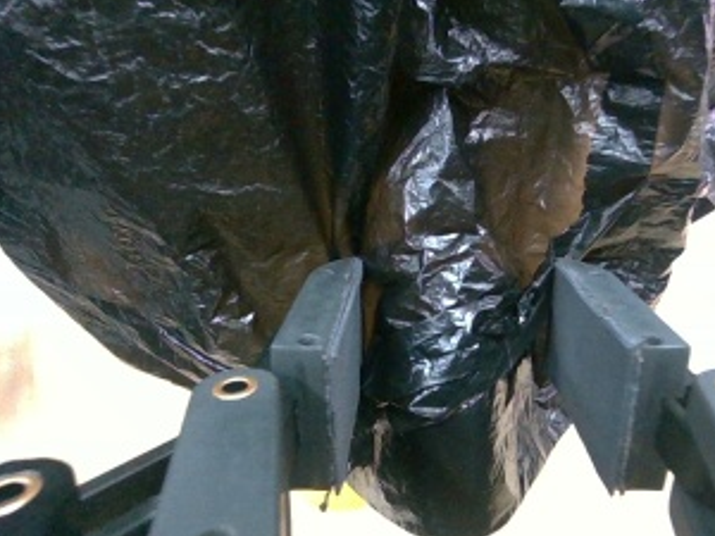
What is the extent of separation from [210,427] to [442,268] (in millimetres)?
46

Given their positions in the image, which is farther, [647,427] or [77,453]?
[77,453]

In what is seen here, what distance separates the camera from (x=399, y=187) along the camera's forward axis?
92 millimetres

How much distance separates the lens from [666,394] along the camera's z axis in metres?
0.07

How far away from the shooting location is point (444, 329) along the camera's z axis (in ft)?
0.29

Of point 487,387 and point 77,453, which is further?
point 77,453

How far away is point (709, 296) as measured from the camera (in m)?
0.33

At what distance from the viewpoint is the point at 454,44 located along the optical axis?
3.42 inches

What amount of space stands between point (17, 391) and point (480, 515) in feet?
1.14

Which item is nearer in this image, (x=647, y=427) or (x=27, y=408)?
(x=647, y=427)

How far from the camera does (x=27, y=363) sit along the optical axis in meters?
0.36

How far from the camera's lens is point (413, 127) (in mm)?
92

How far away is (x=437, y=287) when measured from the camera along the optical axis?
3.56 inches

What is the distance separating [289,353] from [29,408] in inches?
12.94

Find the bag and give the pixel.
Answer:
(146, 160)

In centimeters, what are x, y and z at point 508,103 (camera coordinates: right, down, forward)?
(2.7, -3.0, 9.0)

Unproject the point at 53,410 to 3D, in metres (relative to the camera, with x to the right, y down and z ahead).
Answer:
(-0.181, 0.086, 0.330)
